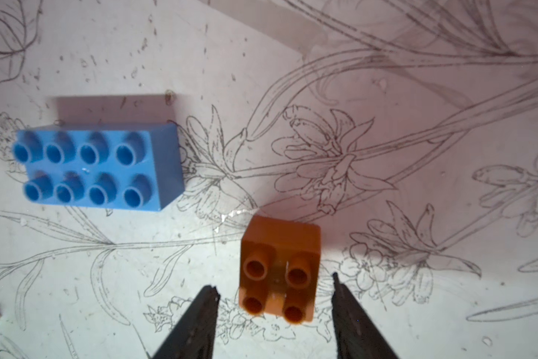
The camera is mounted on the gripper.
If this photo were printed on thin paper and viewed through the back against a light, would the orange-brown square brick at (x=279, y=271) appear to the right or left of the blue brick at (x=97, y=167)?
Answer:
left
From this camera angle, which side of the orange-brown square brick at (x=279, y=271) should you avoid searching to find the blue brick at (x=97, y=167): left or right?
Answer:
right
